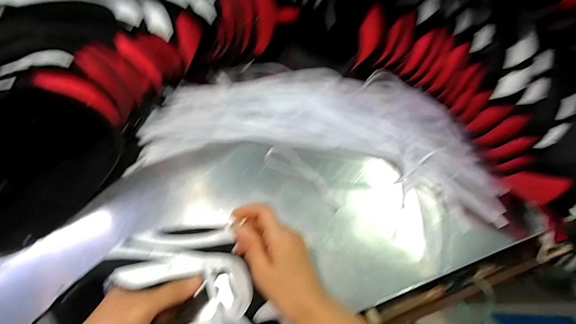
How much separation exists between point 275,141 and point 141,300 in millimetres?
257

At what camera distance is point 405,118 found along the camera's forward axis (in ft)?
1.508

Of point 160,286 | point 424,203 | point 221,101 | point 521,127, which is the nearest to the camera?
point 160,286

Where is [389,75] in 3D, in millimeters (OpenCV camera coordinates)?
(163, -139, 496)

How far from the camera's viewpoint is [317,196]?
1.400 ft

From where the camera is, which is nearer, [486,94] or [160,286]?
[160,286]

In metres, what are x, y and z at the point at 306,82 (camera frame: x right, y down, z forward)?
(0.030, -0.126, 0.489)

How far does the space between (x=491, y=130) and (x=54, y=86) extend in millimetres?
500

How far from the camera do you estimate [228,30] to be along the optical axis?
0.441m

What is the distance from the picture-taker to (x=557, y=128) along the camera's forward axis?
0.328 meters

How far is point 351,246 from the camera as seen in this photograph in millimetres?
400

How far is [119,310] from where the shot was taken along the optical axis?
268 mm

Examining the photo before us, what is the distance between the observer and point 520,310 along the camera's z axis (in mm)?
698

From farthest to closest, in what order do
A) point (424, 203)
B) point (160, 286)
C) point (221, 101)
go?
point (221, 101) → point (424, 203) → point (160, 286)

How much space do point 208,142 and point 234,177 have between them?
0.215 ft

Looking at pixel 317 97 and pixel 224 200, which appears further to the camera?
pixel 317 97

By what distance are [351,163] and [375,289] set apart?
0.552ft

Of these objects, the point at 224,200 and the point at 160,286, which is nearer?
the point at 160,286

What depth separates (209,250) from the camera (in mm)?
353

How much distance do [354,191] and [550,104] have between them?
9.33 inches

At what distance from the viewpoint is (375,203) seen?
0.422 metres

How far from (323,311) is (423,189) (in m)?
0.232

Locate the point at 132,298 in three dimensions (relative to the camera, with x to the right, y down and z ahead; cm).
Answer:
(-14.2, 12.4, 28.0)
